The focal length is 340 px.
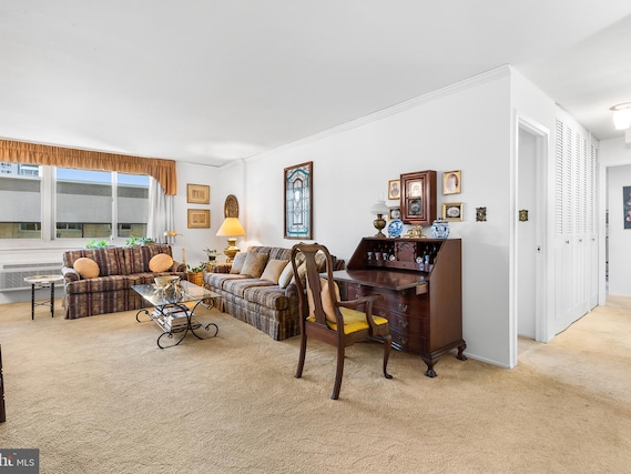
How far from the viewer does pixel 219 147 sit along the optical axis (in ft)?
18.3

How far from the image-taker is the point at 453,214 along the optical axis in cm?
316

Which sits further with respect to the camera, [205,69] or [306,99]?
[306,99]

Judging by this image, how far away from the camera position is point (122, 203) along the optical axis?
20.4 feet

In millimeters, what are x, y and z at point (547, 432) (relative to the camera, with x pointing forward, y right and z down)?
(1941, 1332, 1122)

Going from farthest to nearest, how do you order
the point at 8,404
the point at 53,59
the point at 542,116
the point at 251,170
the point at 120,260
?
the point at 251,170 → the point at 120,260 → the point at 542,116 → the point at 53,59 → the point at 8,404

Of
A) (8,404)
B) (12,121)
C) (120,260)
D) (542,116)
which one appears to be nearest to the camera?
(8,404)

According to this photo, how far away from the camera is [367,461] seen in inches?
67.1

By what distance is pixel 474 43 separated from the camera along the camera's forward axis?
2.46 metres

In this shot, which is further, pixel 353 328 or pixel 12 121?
pixel 12 121

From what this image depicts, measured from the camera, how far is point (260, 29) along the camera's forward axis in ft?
7.56

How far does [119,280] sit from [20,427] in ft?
9.91

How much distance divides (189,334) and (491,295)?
10.0ft

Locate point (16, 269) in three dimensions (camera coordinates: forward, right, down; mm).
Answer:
(5125, -4503, 486)

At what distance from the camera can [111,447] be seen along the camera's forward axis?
1.82m

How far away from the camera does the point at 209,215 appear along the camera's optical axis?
700cm

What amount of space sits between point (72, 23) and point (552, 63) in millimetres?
3576

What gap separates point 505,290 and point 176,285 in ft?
11.1

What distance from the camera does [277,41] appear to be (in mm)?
2453

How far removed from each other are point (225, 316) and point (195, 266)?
8.62 ft

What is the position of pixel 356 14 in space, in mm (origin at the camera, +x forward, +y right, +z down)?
(2146, 260, -1403)

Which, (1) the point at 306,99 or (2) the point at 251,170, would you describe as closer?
(1) the point at 306,99

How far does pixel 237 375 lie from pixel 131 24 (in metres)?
2.62
